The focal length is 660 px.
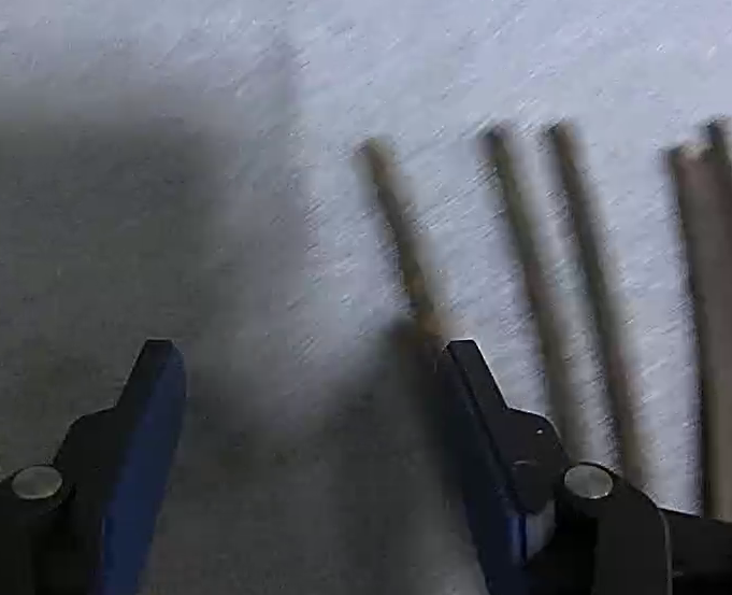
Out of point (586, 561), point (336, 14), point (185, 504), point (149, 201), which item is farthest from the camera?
point (336, 14)

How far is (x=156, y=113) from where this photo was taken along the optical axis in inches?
6.57

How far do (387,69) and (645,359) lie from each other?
0.356 feet

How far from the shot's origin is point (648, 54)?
19.9 cm

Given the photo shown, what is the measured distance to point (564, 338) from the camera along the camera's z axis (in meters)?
0.163

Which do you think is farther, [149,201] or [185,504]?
[149,201]

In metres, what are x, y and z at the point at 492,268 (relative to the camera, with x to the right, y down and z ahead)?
(0.032, -0.007, 0.166)

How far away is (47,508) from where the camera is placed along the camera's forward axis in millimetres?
73

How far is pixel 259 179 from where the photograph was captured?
16.5 centimetres

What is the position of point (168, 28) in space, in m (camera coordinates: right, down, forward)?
(-0.058, -0.078, 0.176)

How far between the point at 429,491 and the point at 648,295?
79 millimetres

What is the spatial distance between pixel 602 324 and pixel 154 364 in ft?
0.370

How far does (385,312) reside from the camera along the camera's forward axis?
0.521ft

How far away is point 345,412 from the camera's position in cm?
15.0

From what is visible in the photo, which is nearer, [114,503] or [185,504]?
[114,503]

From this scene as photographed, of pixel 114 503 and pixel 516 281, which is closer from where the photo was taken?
pixel 114 503

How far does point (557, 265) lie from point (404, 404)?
0.055 meters

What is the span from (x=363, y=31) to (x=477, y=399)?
0.420 feet

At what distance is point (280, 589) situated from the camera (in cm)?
13.5

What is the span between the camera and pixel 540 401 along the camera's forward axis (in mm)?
157

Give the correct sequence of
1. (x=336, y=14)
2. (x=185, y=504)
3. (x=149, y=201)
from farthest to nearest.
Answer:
(x=336, y=14) → (x=149, y=201) → (x=185, y=504)

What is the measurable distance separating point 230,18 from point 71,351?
0.107 m

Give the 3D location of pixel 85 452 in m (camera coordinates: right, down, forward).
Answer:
(-0.038, 0.023, 0.085)
